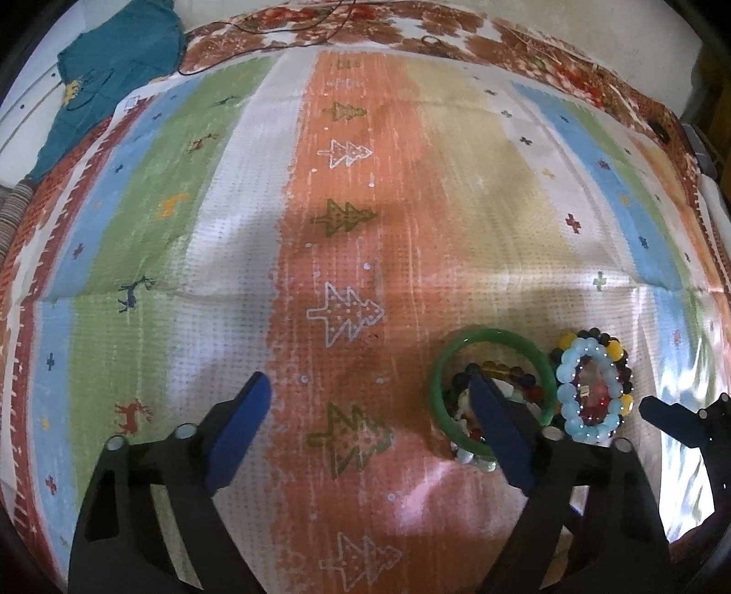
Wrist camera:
Q1. does the camera sit more than 0.26 m from the cloth @ x=346, y=255
A1. No.

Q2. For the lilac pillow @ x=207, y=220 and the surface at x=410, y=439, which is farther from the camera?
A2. I can't see the lilac pillow here.

Q3. Roughly how far is the surface at x=554, y=267 from the surface at x=204, y=119 in the actual scene, in metres?
A3. ~0.362 m.

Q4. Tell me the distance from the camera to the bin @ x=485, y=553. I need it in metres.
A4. I can't see the bin here.

